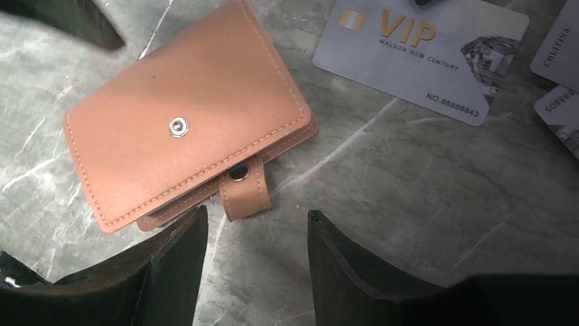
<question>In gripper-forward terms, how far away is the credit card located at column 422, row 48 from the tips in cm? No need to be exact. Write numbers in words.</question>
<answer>Seven centimetres.</answer>
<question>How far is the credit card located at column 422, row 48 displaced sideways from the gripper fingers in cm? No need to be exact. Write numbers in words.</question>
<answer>Eight centimetres to the right.</answer>
